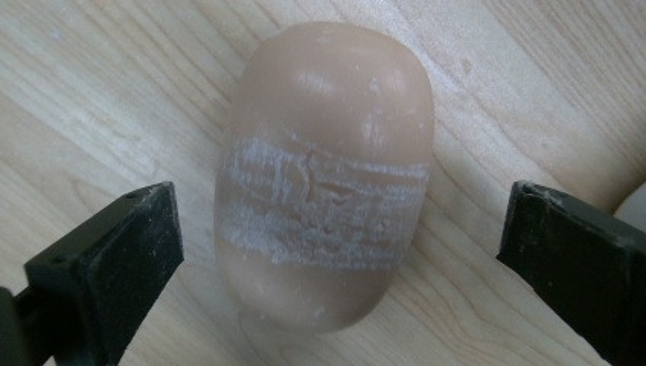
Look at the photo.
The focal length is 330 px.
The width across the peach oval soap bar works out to 4.9 centimetres.
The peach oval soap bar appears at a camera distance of 7.3 centimetres.
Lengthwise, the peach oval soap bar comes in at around 7.6 centimetres.
